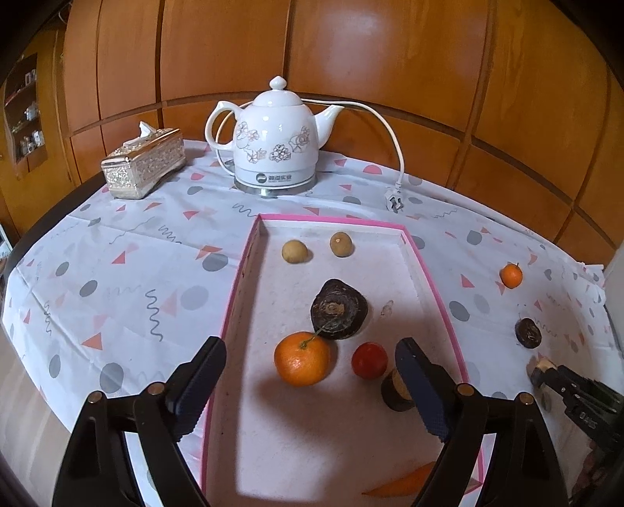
[request] How far off is point (370, 345) from whoever took this picture? Measure in centimeters. A rough figure will do. Don't use digits.
[reply] Seventeen centimetres
[request] Looking at this photo, what's the depth of point (332, 195)? Measure in centimeters. A rough figure will do. Don't use digits.
[reply] Thirty-nine centimetres
[request] Distance from point (123, 228) to point (169, 195)? Measure in centimeters. A rough figure will do. Don't use digits.
[reply] Eleven centimetres
[request] Which is farther out, point (123, 228) or point (169, 195)?
[reply] Point (169, 195)
[request] Point (332, 195) from point (449, 265), distance? Measure in centimeters. A rough figure will do. Don't use digits.
[reply] Twenty-two centimetres
[request] Is the gap between the camera and point (449, 265) smaller than 40 centimetres?
[reply] Yes
